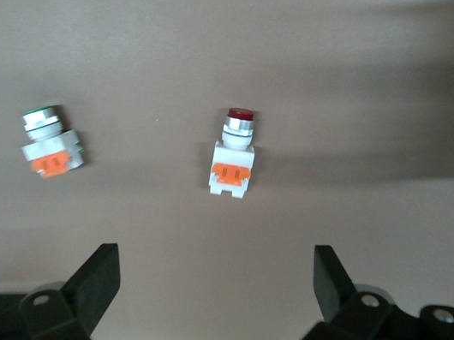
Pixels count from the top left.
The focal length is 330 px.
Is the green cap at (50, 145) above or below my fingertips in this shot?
above
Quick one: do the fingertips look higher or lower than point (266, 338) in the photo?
higher
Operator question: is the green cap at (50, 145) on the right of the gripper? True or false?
false
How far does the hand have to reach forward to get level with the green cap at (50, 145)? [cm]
14.0 centimetres
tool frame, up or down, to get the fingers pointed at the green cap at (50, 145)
up
